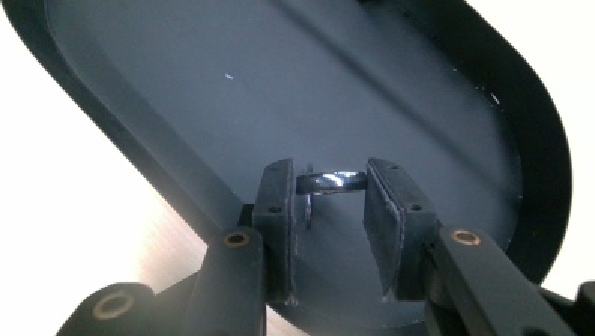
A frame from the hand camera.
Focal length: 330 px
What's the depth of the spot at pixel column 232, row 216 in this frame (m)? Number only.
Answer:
0.161
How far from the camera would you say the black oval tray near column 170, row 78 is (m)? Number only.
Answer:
0.170
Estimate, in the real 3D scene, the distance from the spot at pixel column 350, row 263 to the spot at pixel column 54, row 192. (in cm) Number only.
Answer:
15.0
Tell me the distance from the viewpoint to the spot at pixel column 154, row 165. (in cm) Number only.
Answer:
16.3
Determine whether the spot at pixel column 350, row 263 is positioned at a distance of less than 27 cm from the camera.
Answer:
Yes.
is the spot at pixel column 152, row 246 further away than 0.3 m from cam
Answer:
No.
